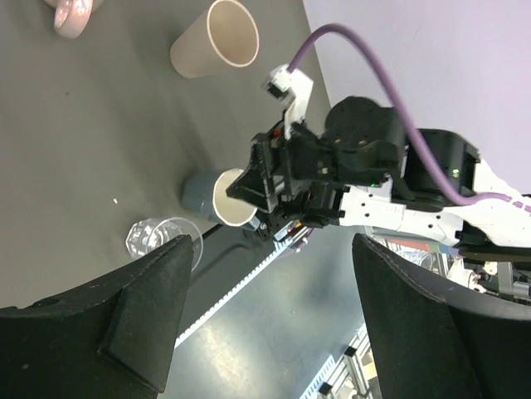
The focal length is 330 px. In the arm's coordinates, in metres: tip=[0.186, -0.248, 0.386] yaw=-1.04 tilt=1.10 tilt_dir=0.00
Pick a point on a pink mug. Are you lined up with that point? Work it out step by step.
Pink mug: pixel (72, 12)
Spot straight below the gripper: (72, 218)
Gap right in the picture: about -0.021 m
Gap up in the picture: about 0.219 m
Picture right, in the arm's axes = (cos(yaw), sin(yaw)) = (cos(-1.04), sin(-1.04)) = (0.506, -0.862)
Picture up, in the arm's axes = (-sin(yaw), cos(yaw)) = (0.862, 0.506)
Move = gap right * picture right + gap up * picture up = -0.021 * (0.506, -0.862) + 0.219 * (0.862, 0.506) = (0.178, 0.129) m
New position = tip + move = (0.186, -0.248) + (0.178, 0.129) = (0.364, -0.119) m
Length of the move = sqrt(0.178^2 + 0.129^2) = 0.220 m
Lined up (within 0.02 m)? 0.220 >= 0.02, so no
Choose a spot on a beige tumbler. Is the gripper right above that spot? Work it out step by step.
Beige tumbler: pixel (221, 41)
Spot straight below the gripper: (72, 218)
Gap right in the picture: about 0.184 m
Gap up in the picture: about 0.266 m
Picture right, in the arm's axes = (cos(yaw), sin(yaw)) = (cos(-1.04), sin(-1.04)) = (0.506, -0.862)
Picture up, in the arm's axes = (-sin(yaw), cos(yaw)) = (0.862, 0.506)
Move = gap right * picture right + gap up * picture up = 0.184 * (0.506, -0.862) + 0.266 * (0.862, 0.506) = (0.322, -0.024) m
New position = tip + move = (0.186, -0.248) + (0.322, -0.024) = (0.508, -0.272) m
Length of the move = sqrt(0.322^2 + (-0.024)^2) = 0.323 m
Lined up (within 0.02 m)? 0.323 >= 0.02, so no
